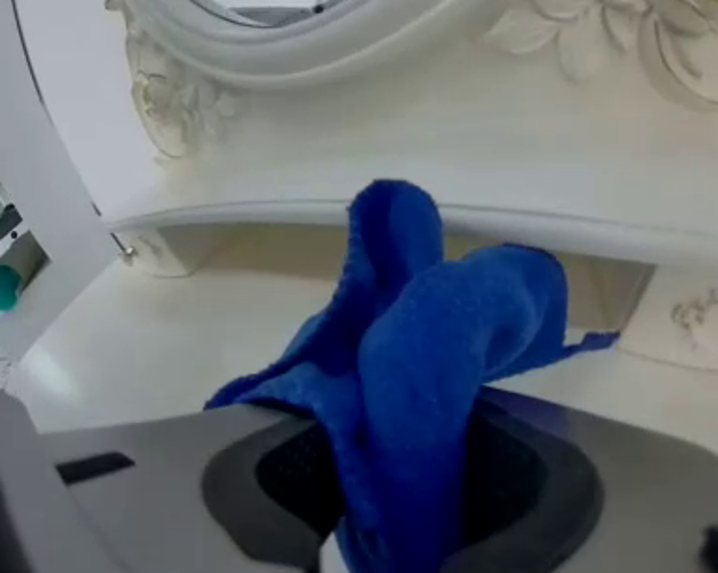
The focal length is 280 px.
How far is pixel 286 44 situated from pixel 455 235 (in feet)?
0.65

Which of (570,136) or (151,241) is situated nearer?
(570,136)

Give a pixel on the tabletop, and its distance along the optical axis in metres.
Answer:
[183, 324], 0.253 metres

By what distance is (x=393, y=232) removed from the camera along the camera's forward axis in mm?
93

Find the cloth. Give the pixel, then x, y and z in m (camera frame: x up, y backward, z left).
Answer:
(435, 361), at (-0.021, -0.075, -0.020)

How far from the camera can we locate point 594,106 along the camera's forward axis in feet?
0.38

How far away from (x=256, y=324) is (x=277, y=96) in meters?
0.19

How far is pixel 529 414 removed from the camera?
2.79 inches

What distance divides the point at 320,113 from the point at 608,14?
0.717ft

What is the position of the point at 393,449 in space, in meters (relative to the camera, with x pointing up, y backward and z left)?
(-0.046, -0.075, -0.008)

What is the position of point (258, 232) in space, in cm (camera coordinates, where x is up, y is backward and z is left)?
(6.2, -33.3, 12.1)

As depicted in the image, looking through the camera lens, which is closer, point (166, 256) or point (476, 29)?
point (476, 29)

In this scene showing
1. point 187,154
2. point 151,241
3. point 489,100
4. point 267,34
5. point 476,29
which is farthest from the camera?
point 187,154

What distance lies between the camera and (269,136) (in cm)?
25.4

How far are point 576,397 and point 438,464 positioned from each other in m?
0.09

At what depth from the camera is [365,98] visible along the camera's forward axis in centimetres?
18.5

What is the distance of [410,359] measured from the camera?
0.245ft

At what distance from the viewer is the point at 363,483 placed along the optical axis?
0.08m

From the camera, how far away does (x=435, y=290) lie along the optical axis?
79 mm
